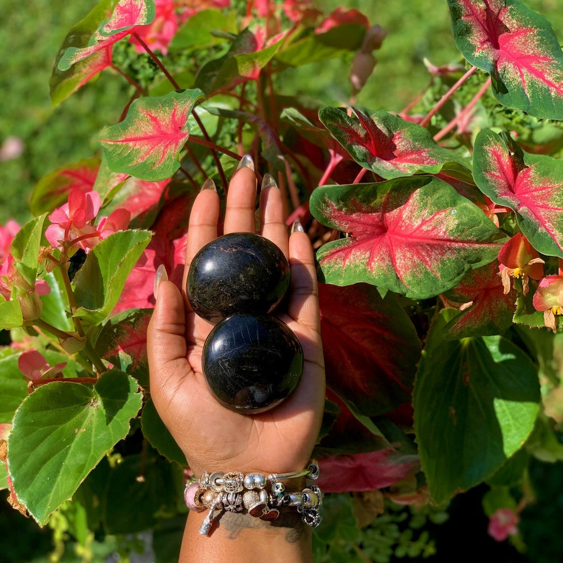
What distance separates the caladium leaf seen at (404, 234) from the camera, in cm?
56.2 cm
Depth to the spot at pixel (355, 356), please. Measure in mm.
620 mm
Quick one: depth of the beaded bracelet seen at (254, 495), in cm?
54.8 cm
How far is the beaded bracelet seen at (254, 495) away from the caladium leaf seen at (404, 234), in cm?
17.4 cm
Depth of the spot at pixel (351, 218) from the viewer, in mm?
565 mm
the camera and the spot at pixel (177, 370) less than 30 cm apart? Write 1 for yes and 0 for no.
0
